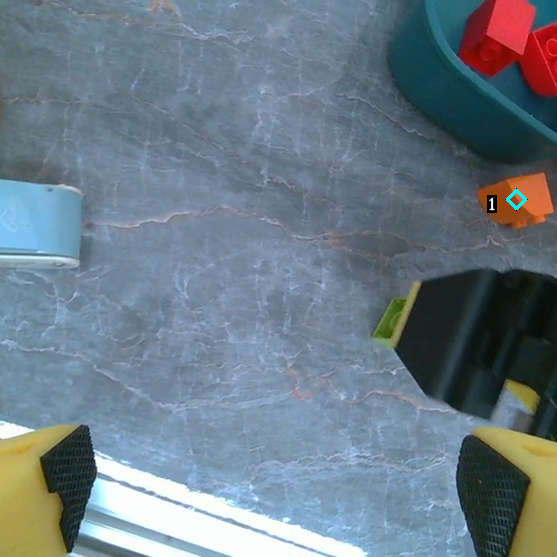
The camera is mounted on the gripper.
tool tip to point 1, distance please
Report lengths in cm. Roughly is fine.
28 centimetres.
